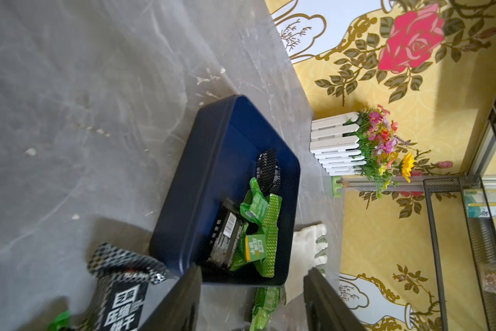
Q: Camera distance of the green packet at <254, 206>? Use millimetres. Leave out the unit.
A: 287
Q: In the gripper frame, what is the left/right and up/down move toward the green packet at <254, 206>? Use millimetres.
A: right: 8, down: 89
